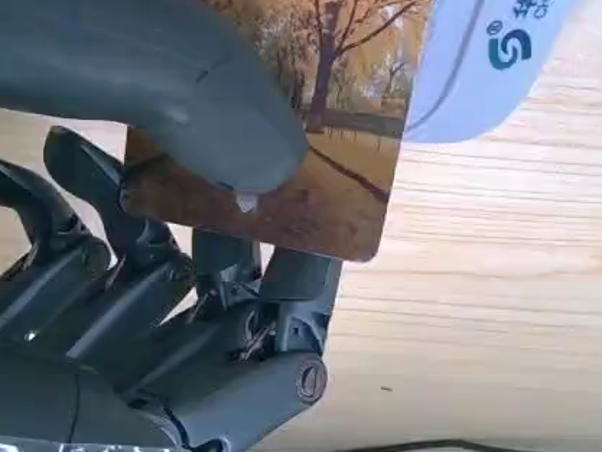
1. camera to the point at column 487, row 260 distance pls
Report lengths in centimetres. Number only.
22.5
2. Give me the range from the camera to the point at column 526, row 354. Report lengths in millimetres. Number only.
280
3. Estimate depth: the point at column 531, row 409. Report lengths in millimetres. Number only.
325
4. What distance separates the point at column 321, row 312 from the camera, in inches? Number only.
5.4
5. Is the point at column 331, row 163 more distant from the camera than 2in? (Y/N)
Y
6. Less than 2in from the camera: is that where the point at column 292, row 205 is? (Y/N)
N
